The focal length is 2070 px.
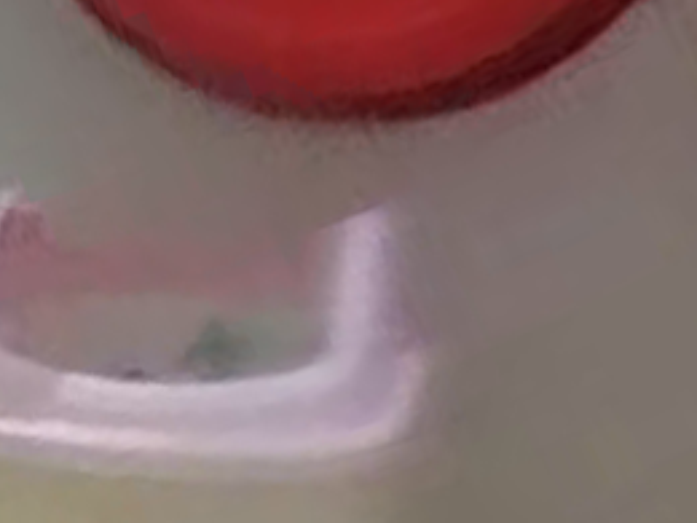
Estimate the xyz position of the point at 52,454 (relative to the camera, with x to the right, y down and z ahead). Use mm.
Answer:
(-133, 87, 925)

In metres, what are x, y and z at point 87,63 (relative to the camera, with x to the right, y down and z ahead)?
(-0.157, -0.120, 1.241)

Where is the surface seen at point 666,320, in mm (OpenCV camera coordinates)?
(147, 28, 992)

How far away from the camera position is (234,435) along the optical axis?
936 millimetres

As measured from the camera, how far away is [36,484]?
92.6cm

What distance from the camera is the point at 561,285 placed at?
3.197 feet

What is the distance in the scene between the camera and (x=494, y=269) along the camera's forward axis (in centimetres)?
96.9

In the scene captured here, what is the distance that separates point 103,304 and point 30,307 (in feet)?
0.139

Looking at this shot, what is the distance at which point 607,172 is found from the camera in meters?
0.985

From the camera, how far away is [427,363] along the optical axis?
962mm

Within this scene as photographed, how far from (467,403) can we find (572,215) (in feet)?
0.330

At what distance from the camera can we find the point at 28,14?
1184 millimetres

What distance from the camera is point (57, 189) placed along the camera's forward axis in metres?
1.315

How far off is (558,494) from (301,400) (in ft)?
0.488

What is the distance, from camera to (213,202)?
1435 mm

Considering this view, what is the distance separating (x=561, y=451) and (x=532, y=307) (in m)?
0.076

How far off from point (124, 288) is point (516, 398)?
0.736 ft
